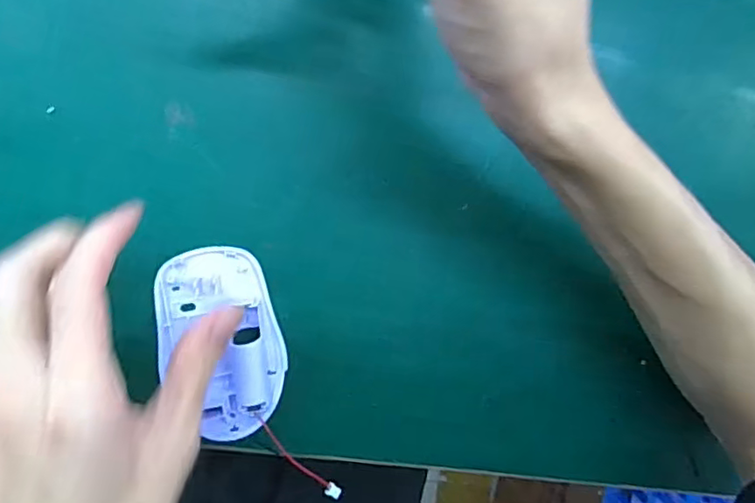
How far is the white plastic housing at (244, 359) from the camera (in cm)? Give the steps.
Edge pixels: (189, 250), (246, 438)
True span ≈ 10.0 cm
Span in the image = √((246 - 189)² + (438 - 250)²) = 196 px
Focal length ≈ 560 px
Depth = focal length × true span / span in the image = 560 × 10.0 / 196 = 28.6 cm
